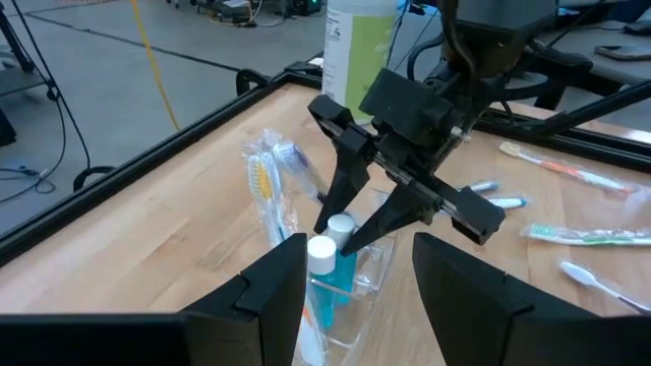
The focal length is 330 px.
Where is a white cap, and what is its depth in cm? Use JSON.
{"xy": [321, 247], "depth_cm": 24.7}
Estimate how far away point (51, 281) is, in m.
0.319
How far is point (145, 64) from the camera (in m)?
2.919
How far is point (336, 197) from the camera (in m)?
0.272
